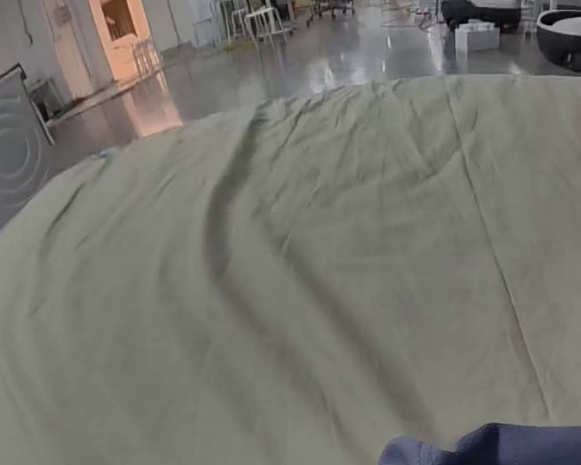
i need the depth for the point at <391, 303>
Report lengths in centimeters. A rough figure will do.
25 centimeters
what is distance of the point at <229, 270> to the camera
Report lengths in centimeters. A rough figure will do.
33 centimeters
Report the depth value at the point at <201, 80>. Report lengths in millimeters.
4139 millimeters
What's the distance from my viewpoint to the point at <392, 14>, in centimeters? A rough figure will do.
445 centimeters
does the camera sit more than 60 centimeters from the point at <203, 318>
no
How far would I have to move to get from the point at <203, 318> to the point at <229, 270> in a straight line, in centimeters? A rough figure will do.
5 centimeters
